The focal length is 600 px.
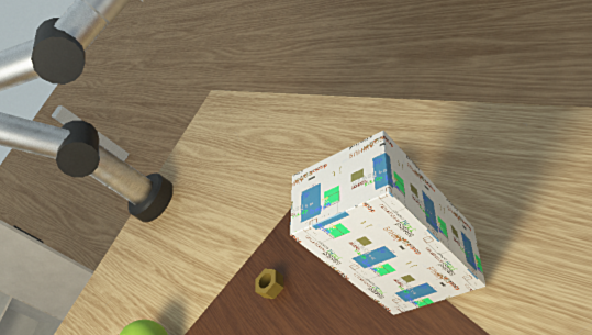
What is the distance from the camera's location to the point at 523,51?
69.37 inches

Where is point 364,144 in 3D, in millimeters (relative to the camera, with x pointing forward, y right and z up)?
(522, 58, 20)

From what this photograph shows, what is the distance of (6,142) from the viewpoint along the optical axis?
0.902 metres

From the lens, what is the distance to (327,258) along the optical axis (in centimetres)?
54.3

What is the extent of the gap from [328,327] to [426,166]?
216 millimetres

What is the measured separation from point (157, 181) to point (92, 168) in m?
0.121

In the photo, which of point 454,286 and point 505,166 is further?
point 505,166

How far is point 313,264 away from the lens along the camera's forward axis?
0.731 metres

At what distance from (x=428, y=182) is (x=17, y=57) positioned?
56.5 centimetres

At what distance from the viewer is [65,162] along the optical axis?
93.5 centimetres

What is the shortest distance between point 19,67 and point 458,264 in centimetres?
61.0

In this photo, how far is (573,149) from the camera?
0.597 meters

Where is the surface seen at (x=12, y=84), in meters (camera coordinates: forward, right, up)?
(0.808, -0.387, 0.114)

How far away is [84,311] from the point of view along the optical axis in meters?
1.022

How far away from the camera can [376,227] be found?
506 mm
